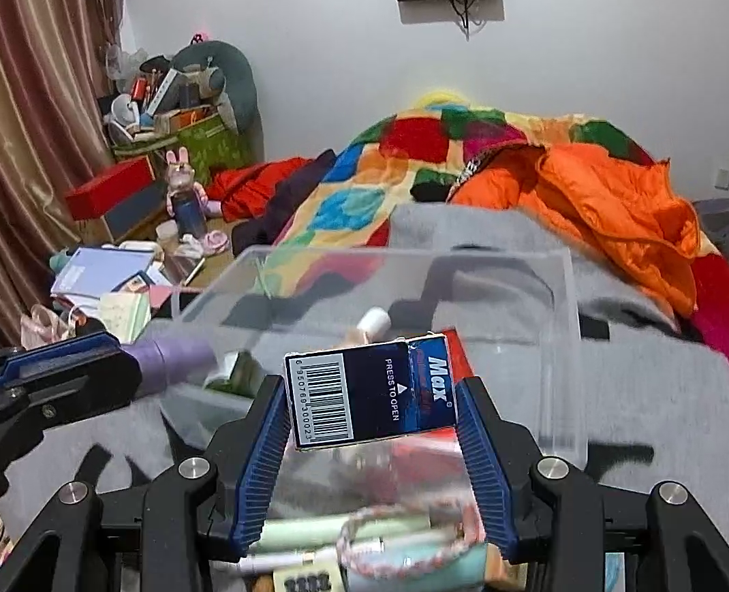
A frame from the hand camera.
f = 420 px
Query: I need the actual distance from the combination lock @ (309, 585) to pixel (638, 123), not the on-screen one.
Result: ~186.6 centimeters
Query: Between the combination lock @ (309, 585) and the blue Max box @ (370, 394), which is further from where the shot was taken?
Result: the combination lock
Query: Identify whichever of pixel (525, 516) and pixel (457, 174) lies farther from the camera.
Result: pixel (457, 174)
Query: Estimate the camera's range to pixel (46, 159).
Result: ~140.3 centimeters
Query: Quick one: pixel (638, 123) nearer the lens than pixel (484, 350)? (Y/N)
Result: N
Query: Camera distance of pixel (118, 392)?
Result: ~12.8 centimeters
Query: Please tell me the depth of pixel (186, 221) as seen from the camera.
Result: ~117.8 centimeters
